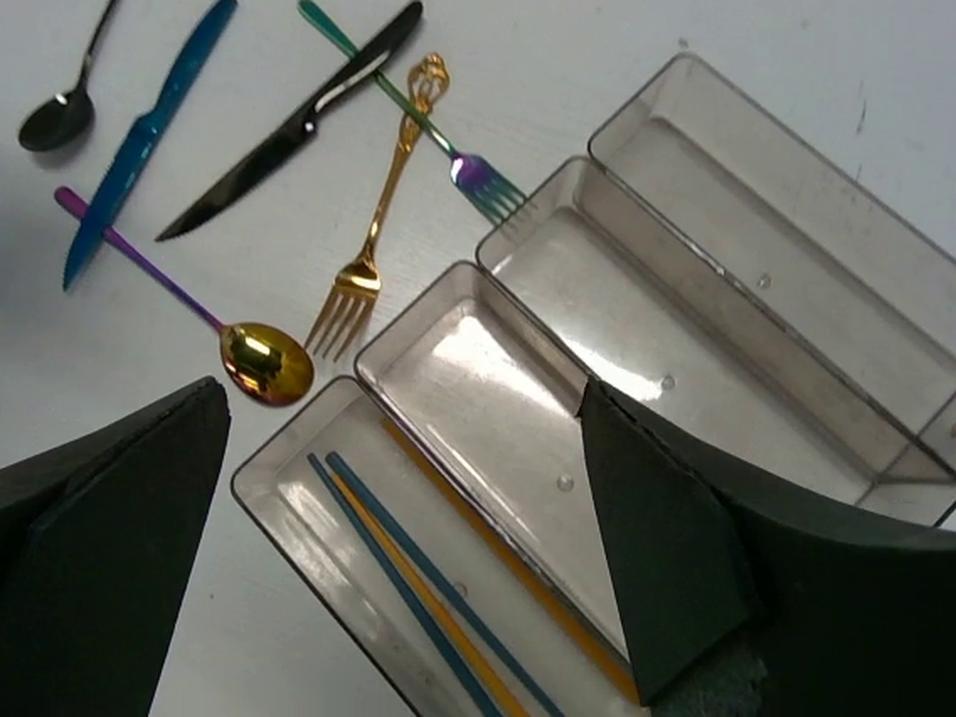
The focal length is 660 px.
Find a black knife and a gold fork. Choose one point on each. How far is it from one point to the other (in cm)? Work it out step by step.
Black knife: at (298, 128), depth ≈ 40.2 cm
Gold fork: at (357, 283), depth ≈ 38.0 cm
Offset in the image plane ≈ 10.4 cm
Depth offset = 40.2 − 38.0 = 2.2 cm
Distance = √(offset in the image plane² + depth offset²) = √(10.4² + 2.2²) = 10.6 cm
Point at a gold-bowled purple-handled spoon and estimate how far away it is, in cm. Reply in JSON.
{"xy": [268, 364], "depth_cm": 36.5}
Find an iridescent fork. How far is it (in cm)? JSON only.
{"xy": [492, 194], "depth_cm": 38.7}
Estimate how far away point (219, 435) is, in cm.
14.4
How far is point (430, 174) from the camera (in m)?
0.393
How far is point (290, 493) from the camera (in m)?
0.359
